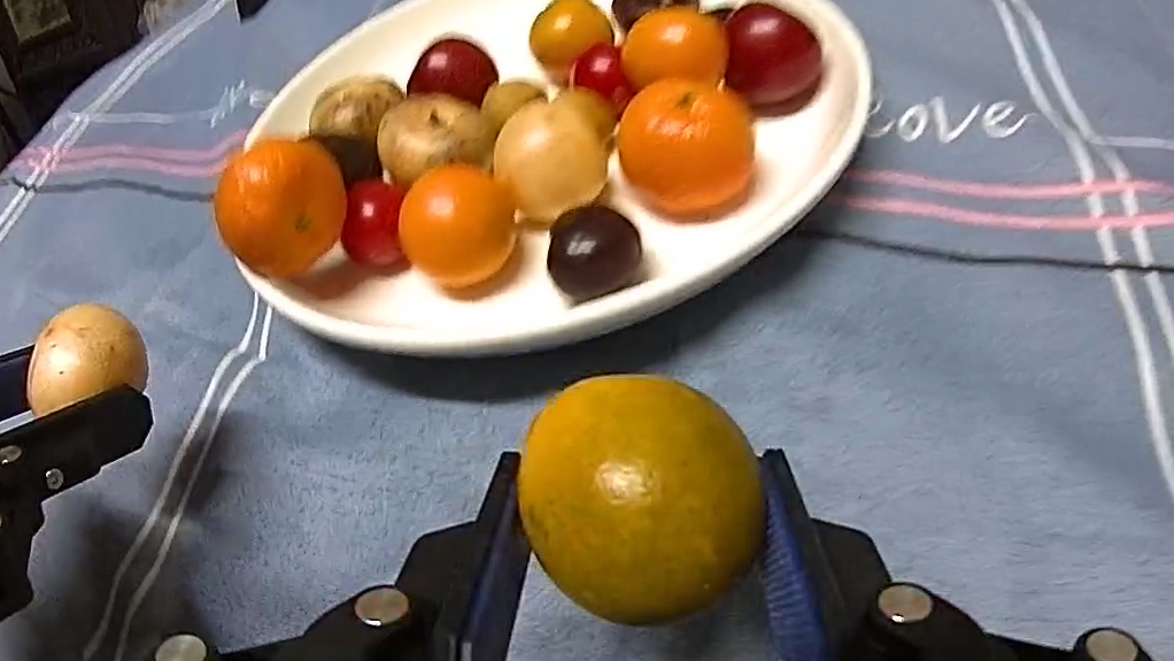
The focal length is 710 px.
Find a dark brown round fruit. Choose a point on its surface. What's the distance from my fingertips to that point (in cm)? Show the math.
Where the fingertips would meet: pixel (652, 488), depth ≈ 12.9 cm
Dark brown round fruit: pixel (595, 245), depth ≈ 20.0 cm
Forward = object depth − fingertip depth = 20.0 − 12.9 = 7.1 cm
Right of the fingertips ≈ -1.6 cm
Down from the fingertips ≈ -5.0 cm
Distance = √(forward² + right² + down²) = √(7.1² + (-1.6)² + (-5.0)²) = 8.8 cm
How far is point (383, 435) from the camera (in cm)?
20.0
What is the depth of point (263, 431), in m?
0.20
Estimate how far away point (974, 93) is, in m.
0.26
